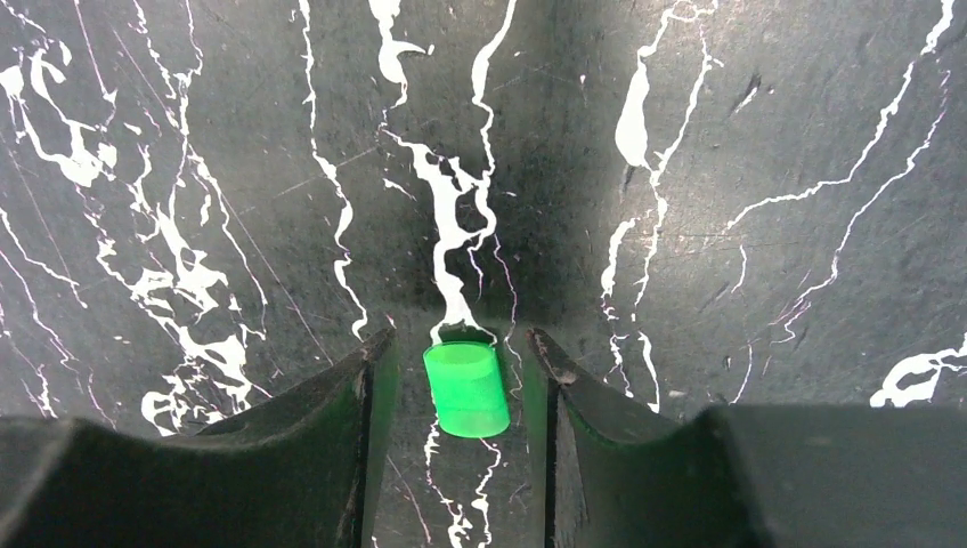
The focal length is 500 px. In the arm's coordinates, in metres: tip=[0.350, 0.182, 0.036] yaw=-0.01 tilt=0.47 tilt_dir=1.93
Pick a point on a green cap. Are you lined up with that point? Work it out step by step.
Green cap: at (461, 362)
Spot straight below the gripper: (472, 303)
Gap right in the image ≈ -0.001 m
Gap up in the image ≈ -0.015 m
Image right, in the arm's axes = (cos(yaw), sin(yaw)) = (cos(-0.01), sin(-0.01)) = (1.000, -0.010)
Image up, in the arm's axes = (-sin(yaw), cos(yaw)) = (0.010, 1.000)
Move = gap right × image right + gap up × image up = -0.001 × (1.000, -0.010) + (-0.015) × (0.010, 1.000) = (-0.001, -0.015) m
New position = tip + move = (0.350, 0.182) + (-0.001, -0.015) = (0.349, 0.167) m
Length of the move = √((-0.001)² + (-0.015)²) = 0.015 m
Lined up (within 0.02 m)? 0.015 < 0.02, so yes
